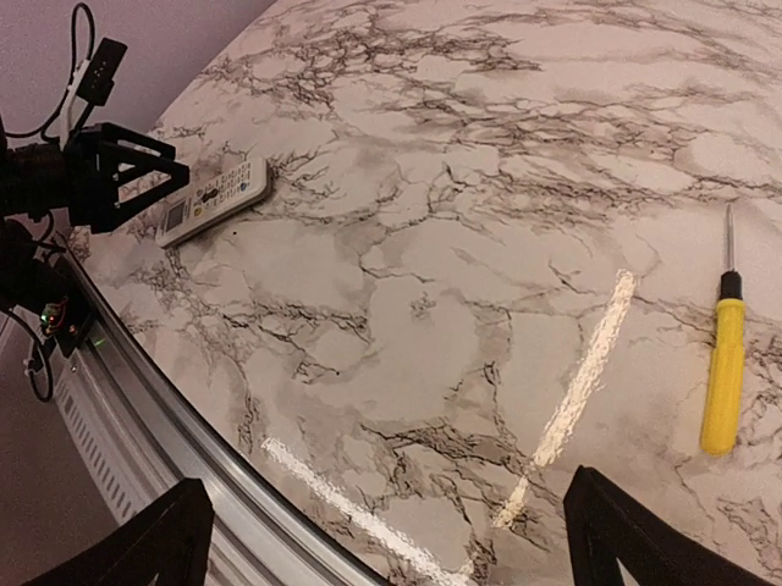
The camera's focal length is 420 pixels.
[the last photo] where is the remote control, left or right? left
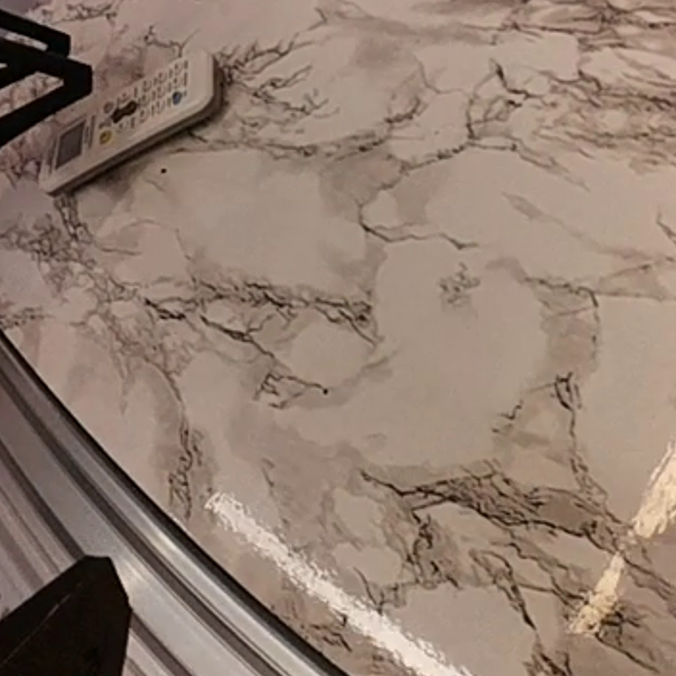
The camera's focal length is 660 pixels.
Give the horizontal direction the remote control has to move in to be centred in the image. right
